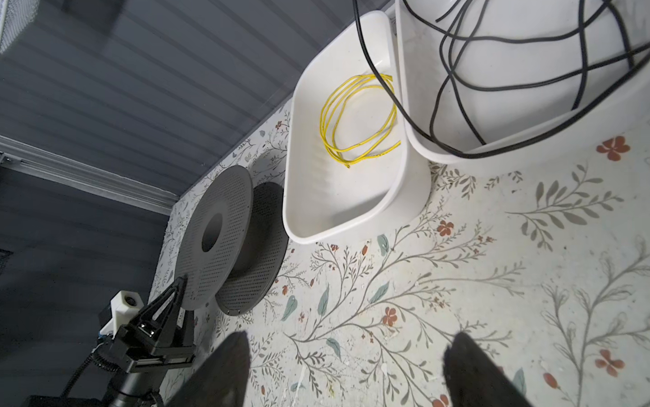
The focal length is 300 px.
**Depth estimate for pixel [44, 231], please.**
around 74.5 cm

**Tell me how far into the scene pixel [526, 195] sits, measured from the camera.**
around 21.9 cm

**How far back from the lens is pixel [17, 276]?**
around 69.5 cm

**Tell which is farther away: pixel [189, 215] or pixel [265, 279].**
pixel [189, 215]

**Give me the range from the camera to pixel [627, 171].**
around 17.8 cm

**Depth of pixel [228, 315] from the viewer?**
around 49.4 cm

